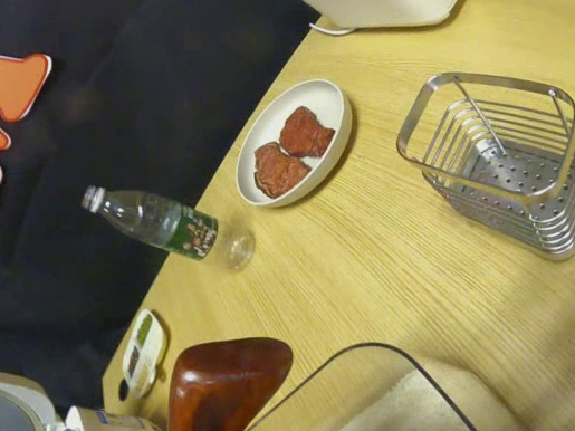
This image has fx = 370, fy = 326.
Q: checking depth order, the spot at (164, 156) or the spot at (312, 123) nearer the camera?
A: The spot at (312, 123).
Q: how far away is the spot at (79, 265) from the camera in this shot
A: 69.8 cm.
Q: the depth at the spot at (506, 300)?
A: 21.1 cm.
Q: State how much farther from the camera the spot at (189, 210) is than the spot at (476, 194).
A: 19.0 cm.
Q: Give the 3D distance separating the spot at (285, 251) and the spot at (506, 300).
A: 26.6 cm.
